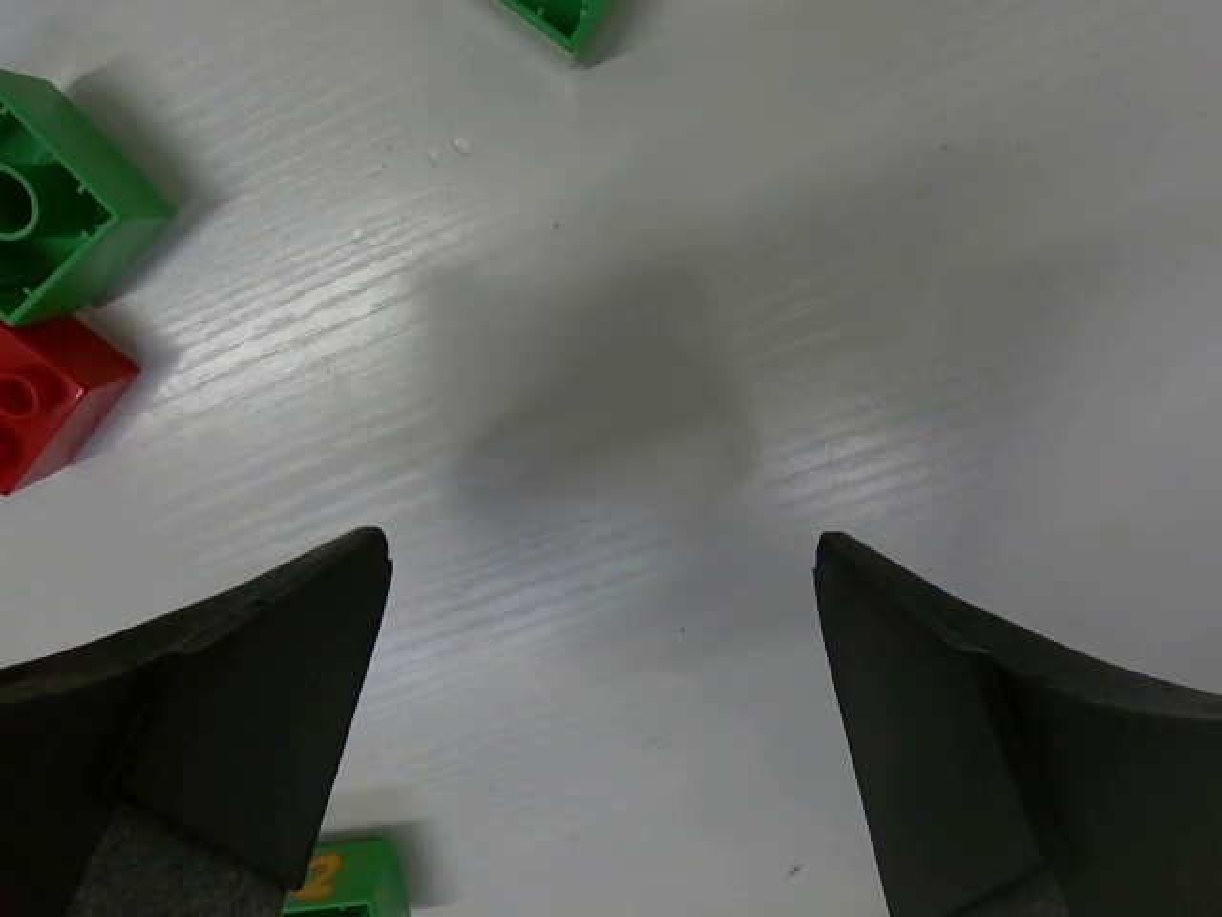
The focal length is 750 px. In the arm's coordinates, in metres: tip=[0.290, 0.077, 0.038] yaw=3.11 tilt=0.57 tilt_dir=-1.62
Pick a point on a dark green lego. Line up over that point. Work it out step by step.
Dark green lego: at (79, 209)
Spot straight below the gripper: (603, 498)
Offset right in the picture ~ -0.098 m
Offset up in the picture ~ 0.065 m
Picture right, in the arm's axes = (cos(yaw), sin(yaw)) = (cos(3.11), sin(3.11)) = (-1.000, 0.032)
Picture up, in the arm's axes = (-sin(yaw), cos(yaw)) = (-0.032, -1.000)
Move = offset right * picture right + offset up * picture up = -0.098 * (-1.000, 0.032) + 0.065 * (-0.032, -1.000) = (0.096, -0.068) m
New position = tip + move = (0.290, 0.077) + (0.096, -0.068) = (0.386, 0.009) m
Length of the move = sqrt(0.096**2 + (-0.068)**2) = 0.118 m
Lined up already (within 0.02 m)? 0.118 >= 0.02, so no
